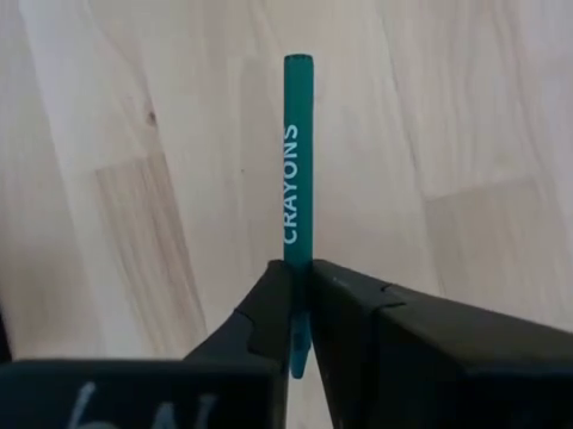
Is the green crayon seen at (291, 167) farther from the camera than the spot at (99, 31)? (yes/no)
no
Need depth of the spot at (193, 176) from the camera.
0.152 m
Find the real distance, not the image one, between the spot at (85, 316) and the spot at (265, 402).
0.153 m
In terms of depth, which comes first from the camera: the spot at (265, 402) or the spot at (85, 316)?
the spot at (265, 402)
More than 0.1 m between the camera and the spot at (85, 106)? (yes/no)
yes
How much distance separates the camera from the spot at (13, 340)?
0.162 m
